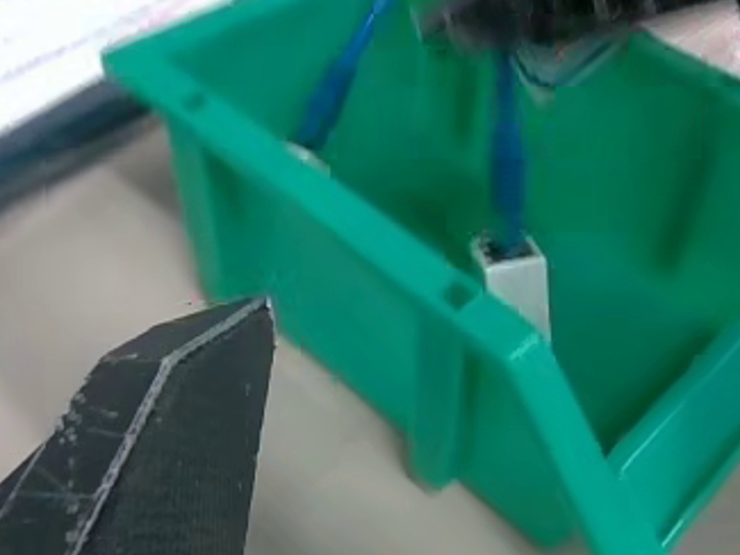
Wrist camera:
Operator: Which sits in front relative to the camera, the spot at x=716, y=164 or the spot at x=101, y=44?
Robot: the spot at x=716, y=164
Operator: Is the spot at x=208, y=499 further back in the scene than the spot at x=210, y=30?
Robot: no
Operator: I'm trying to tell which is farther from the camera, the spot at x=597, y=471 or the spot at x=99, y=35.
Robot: the spot at x=99, y=35
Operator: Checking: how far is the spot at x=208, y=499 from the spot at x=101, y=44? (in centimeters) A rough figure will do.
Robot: around 30 cm
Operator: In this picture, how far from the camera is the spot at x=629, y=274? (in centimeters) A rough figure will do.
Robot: around 26 cm
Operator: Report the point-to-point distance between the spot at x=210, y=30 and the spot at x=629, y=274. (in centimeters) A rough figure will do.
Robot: around 14 cm
